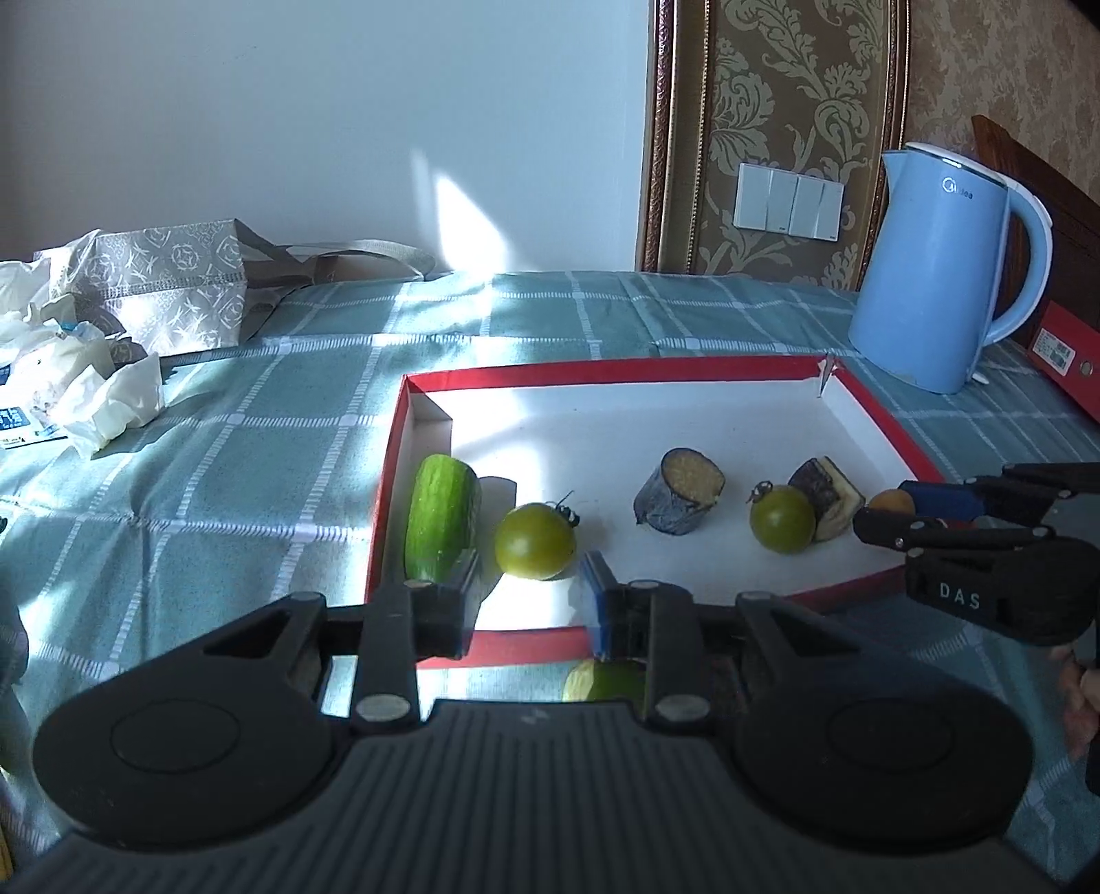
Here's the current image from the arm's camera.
If a vertical line is drawn on the image halfway between the fruit at [781, 516] and the green tomato at [533, 541], is the green tomato at [533, 541] to its left or right?
A. right
B. left
B
Which way should the fruit at [781, 516] be pushed to move it toward the middle of the photo, right or left?
A. right
B. left
B
